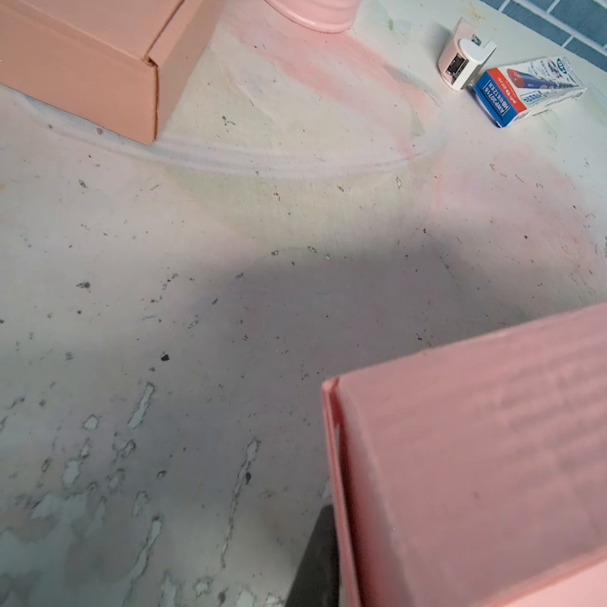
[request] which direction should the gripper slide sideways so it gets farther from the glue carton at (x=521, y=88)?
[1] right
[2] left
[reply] 2
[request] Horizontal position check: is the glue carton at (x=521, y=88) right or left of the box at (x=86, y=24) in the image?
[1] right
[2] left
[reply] 1
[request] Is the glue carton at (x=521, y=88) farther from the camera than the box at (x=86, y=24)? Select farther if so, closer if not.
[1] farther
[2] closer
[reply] 1
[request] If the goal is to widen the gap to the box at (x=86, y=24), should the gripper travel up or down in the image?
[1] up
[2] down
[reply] 2
